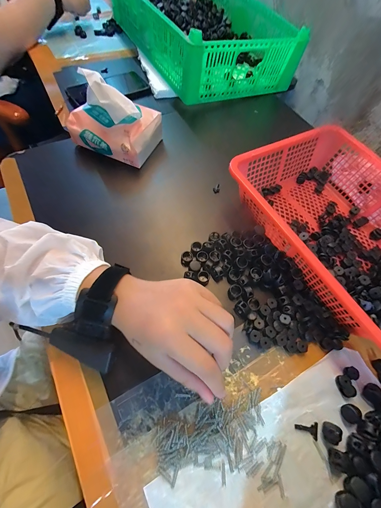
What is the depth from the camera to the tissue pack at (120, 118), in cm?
37.5
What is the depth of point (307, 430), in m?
0.230
